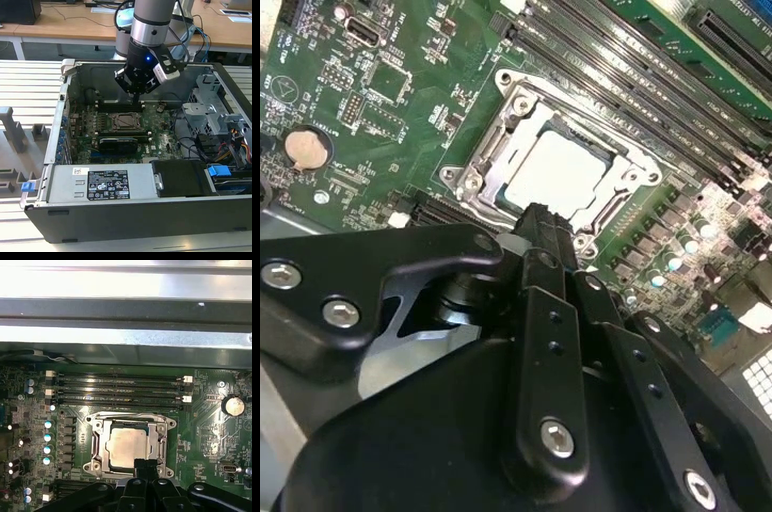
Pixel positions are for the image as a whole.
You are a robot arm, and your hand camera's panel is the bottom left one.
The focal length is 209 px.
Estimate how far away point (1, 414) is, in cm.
23.9
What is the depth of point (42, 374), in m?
0.241
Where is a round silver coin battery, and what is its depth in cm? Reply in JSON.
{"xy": [233, 406], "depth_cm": 22.4}
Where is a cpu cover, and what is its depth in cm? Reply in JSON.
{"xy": [129, 418], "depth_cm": 23.3}
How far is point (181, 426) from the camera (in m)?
0.232
